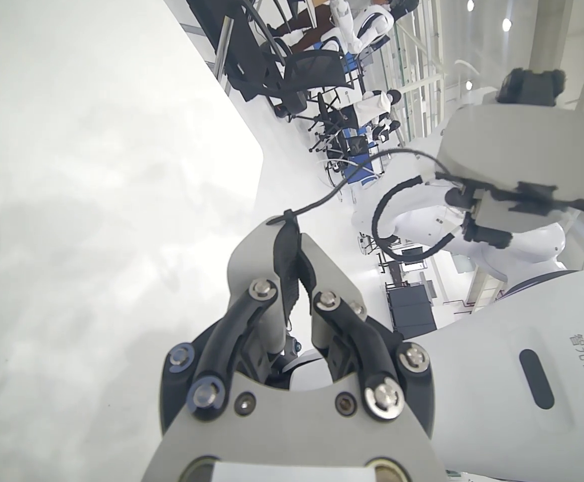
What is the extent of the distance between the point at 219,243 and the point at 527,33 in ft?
20.468

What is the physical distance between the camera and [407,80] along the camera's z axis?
5.211 m

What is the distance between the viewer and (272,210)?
7.762ft

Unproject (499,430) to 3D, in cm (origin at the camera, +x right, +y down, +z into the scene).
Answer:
(26.3, 24.2, 27.6)

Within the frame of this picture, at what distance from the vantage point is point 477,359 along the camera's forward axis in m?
0.329

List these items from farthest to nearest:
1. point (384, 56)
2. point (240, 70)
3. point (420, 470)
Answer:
point (384, 56) > point (240, 70) > point (420, 470)

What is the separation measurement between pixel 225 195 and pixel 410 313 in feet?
23.395

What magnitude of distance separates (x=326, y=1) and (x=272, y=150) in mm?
1367

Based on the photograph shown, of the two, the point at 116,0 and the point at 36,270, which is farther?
the point at 116,0

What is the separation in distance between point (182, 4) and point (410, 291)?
707.8 centimetres

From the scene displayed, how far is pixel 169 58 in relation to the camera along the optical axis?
1.213ft

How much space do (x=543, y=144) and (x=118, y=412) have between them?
13.23 inches

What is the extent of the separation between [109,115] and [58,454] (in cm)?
32.2

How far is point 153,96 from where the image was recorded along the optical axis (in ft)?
1.075

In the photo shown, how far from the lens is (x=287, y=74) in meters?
1.105

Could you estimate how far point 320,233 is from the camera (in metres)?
3.537

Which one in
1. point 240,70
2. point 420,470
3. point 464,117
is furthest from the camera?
point 240,70

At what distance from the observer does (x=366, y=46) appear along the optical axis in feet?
6.798

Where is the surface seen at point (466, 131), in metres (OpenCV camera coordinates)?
(0.064, -0.040, 0.084)

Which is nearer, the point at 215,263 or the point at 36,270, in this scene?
the point at 36,270

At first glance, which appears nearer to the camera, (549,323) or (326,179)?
(549,323)

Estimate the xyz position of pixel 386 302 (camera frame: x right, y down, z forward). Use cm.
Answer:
(269.0, 173.0, 676.8)

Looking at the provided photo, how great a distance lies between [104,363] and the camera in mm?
212
